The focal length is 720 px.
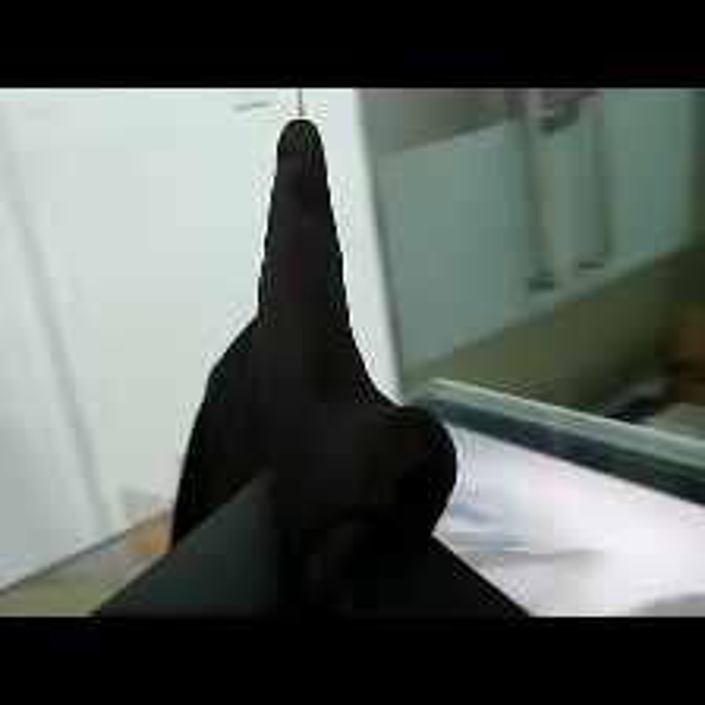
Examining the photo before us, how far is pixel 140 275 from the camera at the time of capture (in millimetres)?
894

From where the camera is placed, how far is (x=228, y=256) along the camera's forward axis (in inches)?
37.53

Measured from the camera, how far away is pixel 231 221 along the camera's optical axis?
3.096ft

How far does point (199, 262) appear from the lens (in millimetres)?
934

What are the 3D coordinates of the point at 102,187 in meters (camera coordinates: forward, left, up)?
(0.844, 0.238, 0.238)

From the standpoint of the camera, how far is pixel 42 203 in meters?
0.811

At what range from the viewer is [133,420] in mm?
938

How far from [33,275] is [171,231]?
177 millimetres

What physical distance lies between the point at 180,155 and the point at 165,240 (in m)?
0.105

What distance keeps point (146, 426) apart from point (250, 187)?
0.343 meters

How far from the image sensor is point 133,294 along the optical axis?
35.24 inches

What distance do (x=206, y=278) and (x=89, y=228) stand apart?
16.3 centimetres

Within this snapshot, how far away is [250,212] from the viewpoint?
0.956m

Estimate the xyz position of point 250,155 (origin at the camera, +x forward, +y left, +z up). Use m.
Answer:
(0.937, 0.073, 0.306)

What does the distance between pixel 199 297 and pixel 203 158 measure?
17.3 cm

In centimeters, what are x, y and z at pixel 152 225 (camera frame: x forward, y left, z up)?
(88.8, 18.9, 20.5)

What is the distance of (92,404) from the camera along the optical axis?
2.962ft

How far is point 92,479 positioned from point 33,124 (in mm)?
430
